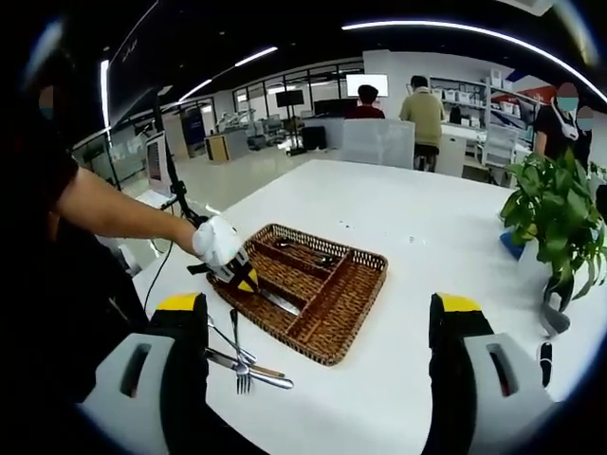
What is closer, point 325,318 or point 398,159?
point 325,318

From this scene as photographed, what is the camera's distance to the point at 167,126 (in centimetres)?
454.6

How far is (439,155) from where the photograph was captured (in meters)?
2.192

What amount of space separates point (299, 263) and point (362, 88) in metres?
2.231

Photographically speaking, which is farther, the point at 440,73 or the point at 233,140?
the point at 233,140

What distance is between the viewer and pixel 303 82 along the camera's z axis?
5123 mm

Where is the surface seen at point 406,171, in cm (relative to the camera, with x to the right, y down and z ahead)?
(48.1, -20.6, 95.7)

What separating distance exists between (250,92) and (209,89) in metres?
1.437

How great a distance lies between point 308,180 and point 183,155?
6.132 metres

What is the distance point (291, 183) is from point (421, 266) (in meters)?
0.707

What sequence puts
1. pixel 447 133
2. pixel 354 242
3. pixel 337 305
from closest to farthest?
pixel 337 305 → pixel 354 242 → pixel 447 133

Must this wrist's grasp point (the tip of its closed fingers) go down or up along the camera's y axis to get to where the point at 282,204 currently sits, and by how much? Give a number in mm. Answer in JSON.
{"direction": "up", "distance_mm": 80}

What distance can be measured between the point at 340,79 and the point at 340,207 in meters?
5.418

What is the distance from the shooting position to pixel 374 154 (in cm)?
109.4

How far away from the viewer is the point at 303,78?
5.028 meters

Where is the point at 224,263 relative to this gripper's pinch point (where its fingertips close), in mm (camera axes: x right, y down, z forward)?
(-158, 30, 167)

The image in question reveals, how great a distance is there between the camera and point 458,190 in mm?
730

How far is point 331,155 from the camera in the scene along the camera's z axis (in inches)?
156.16

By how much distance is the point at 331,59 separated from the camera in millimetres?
4401

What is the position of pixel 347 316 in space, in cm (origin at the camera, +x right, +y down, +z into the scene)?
(6.4, 20.5, 34.6)

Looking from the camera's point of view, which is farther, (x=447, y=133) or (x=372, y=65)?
(x=372, y=65)

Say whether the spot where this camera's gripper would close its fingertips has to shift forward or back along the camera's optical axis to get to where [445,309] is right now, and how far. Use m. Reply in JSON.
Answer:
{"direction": "back", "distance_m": 0.049}

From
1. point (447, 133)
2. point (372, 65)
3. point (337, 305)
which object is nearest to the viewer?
point (337, 305)

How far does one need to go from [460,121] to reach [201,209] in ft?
18.214

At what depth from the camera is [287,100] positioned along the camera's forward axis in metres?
3.797

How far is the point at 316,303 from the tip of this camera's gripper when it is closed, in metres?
0.257

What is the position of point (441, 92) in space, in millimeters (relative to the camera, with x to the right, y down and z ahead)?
(2922, -2720, 3321)
